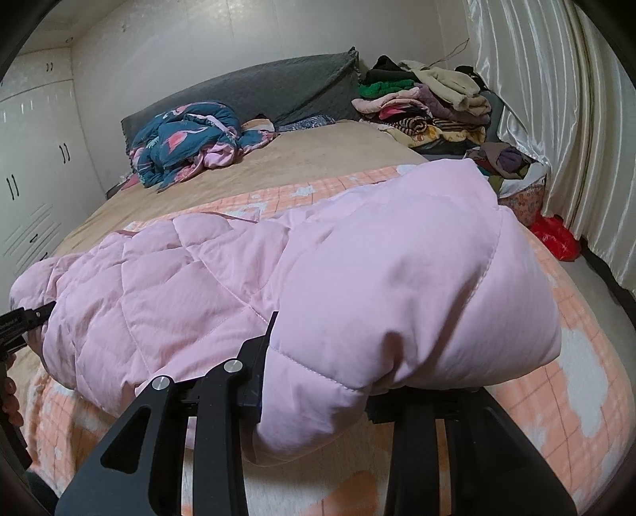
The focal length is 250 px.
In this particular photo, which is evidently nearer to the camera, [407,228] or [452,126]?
[407,228]

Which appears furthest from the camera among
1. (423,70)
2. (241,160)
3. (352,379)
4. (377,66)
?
(377,66)

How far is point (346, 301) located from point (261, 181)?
2.382ft

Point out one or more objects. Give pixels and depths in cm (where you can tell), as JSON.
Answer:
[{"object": "tan bedspread", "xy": [309, 158], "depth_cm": 84.1}, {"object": "crumpled blue flamingo-print quilt", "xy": [183, 139], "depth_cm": 98.0}, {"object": "orange-and-white blanket", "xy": [575, 380]}, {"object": "grey pillow", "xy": [278, 91], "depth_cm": 156.3}]

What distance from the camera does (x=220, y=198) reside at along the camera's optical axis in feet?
2.197

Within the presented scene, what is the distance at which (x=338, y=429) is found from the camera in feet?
0.197

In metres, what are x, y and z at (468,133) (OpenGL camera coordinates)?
(1.005, 0.841, -1.217)

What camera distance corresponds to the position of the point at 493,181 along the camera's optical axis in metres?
0.997

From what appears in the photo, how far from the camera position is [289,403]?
0.202 feet

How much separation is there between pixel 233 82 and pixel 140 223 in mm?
1585

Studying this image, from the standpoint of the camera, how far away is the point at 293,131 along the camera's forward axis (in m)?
1.516

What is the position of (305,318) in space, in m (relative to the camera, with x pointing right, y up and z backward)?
(-0.003, -0.016, -0.067)

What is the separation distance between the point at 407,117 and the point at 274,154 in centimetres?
88.6

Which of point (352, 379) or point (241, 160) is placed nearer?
point (352, 379)

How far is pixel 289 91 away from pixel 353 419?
2044 mm

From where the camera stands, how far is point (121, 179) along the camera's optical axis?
1907 millimetres

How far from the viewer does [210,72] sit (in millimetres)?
1520

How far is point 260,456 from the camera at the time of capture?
0.069 meters
